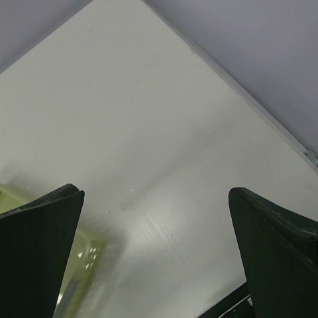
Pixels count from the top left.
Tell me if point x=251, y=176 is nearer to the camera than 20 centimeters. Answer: No
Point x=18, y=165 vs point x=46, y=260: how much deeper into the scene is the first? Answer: 46.0 centimeters
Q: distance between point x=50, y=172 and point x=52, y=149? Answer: 5.1 centimeters
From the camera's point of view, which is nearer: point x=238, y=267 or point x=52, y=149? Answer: Point x=238, y=267
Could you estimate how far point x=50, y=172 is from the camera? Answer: 53.9 centimeters
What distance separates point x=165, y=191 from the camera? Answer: 47.2 centimeters
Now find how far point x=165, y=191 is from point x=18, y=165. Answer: 33.4 centimeters
